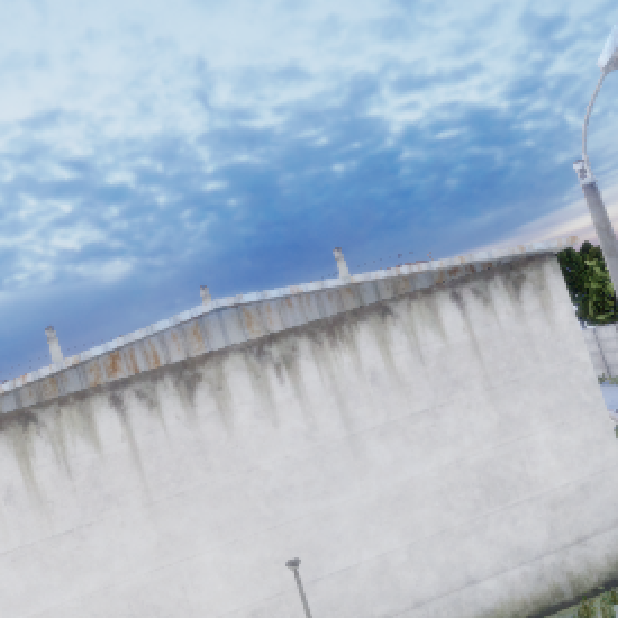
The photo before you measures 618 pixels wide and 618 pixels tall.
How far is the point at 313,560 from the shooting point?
15.9 m

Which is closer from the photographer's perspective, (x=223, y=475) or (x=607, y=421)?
(x=223, y=475)

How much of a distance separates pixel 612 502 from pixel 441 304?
6.22m

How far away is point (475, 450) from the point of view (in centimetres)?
1653

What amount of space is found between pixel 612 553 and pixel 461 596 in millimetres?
3794

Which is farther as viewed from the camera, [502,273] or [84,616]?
[502,273]

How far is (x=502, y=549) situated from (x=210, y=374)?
25.4ft

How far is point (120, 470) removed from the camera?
15.6 meters

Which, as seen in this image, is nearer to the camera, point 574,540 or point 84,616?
point 84,616

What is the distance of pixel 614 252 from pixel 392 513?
786 cm

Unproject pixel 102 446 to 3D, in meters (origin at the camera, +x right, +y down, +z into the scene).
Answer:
(-4.32, 2.91, 15.66)

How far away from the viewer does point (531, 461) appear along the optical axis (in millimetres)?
16634

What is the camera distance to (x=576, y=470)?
16729mm

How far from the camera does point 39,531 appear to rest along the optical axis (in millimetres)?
15344

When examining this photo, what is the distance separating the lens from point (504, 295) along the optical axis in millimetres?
17032

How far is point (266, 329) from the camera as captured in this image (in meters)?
16.3

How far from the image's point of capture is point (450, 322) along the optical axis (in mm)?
16809

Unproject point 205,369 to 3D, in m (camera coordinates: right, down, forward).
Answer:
(-2.23, 1.35, 16.07)

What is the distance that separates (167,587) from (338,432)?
15.7ft

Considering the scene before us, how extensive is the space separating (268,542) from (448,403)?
505 cm

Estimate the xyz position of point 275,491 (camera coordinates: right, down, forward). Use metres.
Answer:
(-0.69, 4.00, 15.94)
